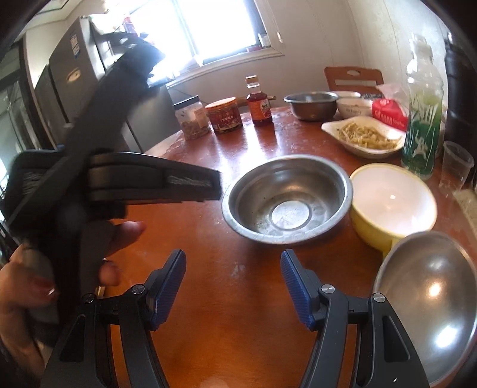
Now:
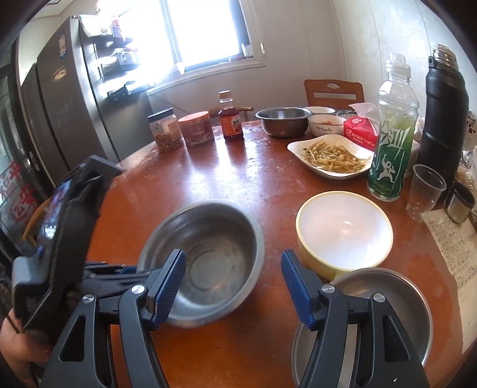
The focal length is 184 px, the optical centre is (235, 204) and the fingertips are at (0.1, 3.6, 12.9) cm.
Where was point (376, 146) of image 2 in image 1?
[407, 124]
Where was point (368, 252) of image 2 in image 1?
[413, 224]
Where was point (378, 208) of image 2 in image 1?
[419, 180]
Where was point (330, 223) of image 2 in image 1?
[376, 196]
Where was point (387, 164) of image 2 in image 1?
[420, 141]
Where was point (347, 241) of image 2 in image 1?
[392, 214]
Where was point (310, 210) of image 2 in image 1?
[356, 183]
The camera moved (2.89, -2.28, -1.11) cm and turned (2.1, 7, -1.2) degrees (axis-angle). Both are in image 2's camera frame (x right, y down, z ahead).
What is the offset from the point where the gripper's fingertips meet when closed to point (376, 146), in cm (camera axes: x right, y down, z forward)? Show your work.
In image 1: (407, 124)
Lens distortion: too large to triangulate
Depth ≈ 21.6 cm
Right of the camera ≈ 22.1 cm
Down from the camera ≈ -9.0 cm
From the fingertips = (right, down, depth) − fingertips = (22.1, -9.0, 21.6) − (0.1, 3.6, 12.9) = (22.0, -12.6, 8.7) cm
If I closed now, would that point be between the fingertips? no
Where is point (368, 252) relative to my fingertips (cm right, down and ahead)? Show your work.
In image 1: (413, 224)
Lens distortion: too large to triangulate
Depth ≈ 16.4 cm
Right of the camera ≈ 15.1 cm
Down from the camera ≈ 5.4 cm
From the fingertips = (right, down, depth) − fingertips = (15.1, 5.4, 16.4) − (0.1, 3.6, 12.9) = (15.0, 1.8, 3.5) cm
If I closed now, would that point be between the fingertips? no
